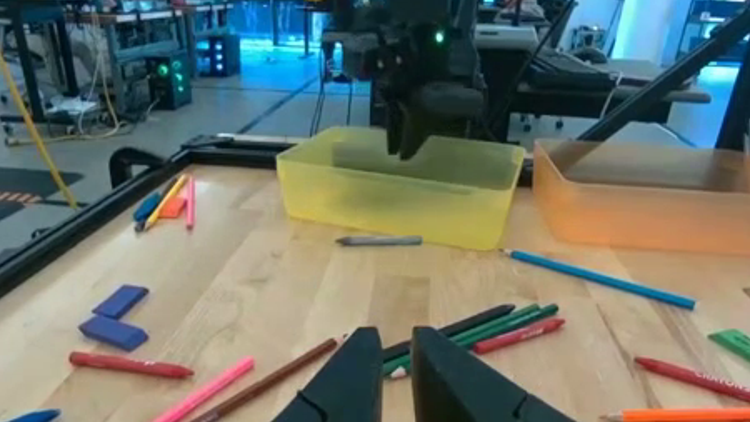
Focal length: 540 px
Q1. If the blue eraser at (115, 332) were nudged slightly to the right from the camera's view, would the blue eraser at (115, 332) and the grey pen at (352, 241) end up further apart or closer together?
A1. closer together

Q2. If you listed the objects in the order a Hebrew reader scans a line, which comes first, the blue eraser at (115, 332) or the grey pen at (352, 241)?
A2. the grey pen

